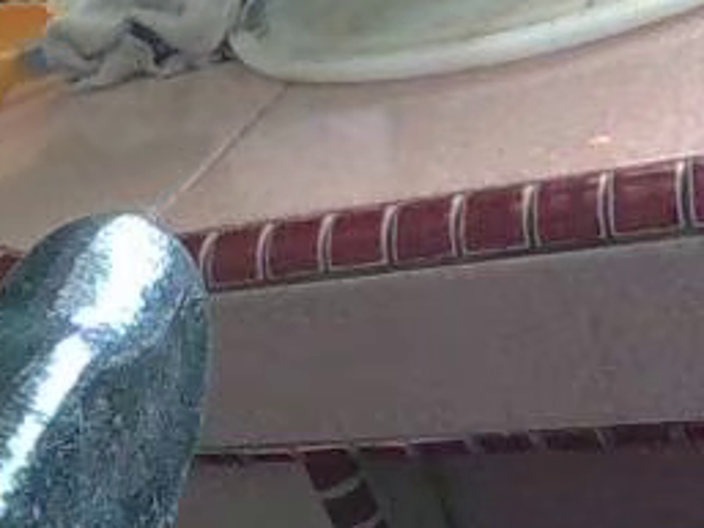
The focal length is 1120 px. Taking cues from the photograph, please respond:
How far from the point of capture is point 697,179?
0.850ft

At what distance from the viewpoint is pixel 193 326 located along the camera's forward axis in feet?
0.326

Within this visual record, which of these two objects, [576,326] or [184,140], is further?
[184,140]

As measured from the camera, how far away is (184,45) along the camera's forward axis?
0.515 meters

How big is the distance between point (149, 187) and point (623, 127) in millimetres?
171

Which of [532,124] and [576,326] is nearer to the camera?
[576,326]

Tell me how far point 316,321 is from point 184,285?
0.713ft

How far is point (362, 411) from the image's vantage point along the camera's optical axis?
33.0 cm

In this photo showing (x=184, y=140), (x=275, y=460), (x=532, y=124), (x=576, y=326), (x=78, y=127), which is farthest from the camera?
(x=78, y=127)

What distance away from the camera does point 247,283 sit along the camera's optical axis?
0.319 m

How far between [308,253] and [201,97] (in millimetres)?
179

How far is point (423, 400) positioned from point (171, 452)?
0.752 feet

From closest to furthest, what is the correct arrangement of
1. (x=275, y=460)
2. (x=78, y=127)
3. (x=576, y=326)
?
(x=576, y=326) → (x=275, y=460) → (x=78, y=127)

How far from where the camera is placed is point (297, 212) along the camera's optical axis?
32.5 centimetres

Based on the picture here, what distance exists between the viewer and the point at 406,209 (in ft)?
0.985

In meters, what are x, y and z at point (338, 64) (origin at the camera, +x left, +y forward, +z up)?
(0.004, 0.413, 0.074)

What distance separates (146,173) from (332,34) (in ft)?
0.310

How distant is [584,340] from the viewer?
28.5cm

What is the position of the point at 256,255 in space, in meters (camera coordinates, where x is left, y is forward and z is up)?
(0.026, 0.320, 0.002)

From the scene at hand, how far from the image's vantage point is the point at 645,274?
0.266 m

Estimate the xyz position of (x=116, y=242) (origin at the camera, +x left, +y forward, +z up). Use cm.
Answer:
(1.9, 9.4, 0.2)

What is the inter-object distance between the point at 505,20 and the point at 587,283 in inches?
5.62

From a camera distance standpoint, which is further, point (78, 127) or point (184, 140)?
point (78, 127)
